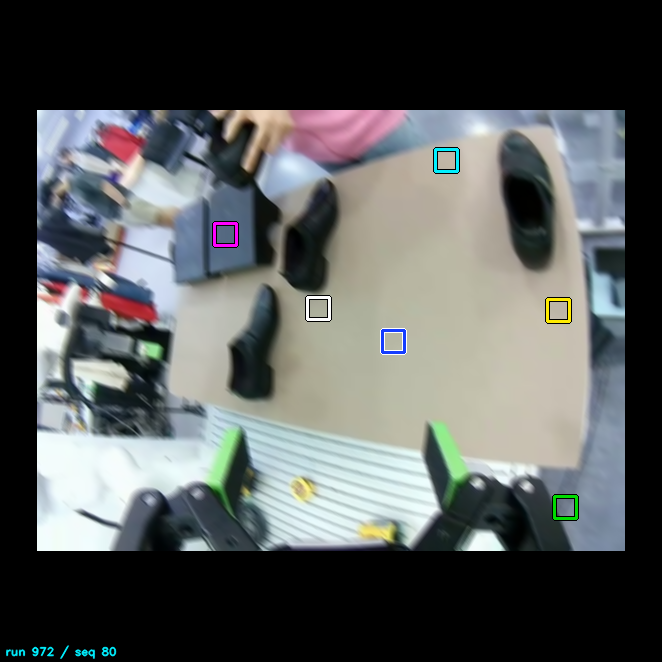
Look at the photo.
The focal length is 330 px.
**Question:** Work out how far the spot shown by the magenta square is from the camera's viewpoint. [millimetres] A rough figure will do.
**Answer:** 848 millimetres

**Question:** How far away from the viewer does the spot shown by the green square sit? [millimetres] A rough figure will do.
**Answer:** 968 millimetres

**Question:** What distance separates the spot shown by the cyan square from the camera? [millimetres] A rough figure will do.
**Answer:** 575 millimetres

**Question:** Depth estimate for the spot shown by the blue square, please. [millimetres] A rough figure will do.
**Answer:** 595 millimetres

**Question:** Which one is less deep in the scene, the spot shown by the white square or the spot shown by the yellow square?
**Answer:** The spot shown by the yellow square

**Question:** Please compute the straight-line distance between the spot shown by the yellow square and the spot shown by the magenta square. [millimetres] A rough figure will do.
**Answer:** 796 millimetres

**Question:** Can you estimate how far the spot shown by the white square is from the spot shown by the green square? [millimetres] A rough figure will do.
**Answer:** 1230 millimetres

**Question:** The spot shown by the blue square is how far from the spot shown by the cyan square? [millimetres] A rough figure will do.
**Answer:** 381 millimetres

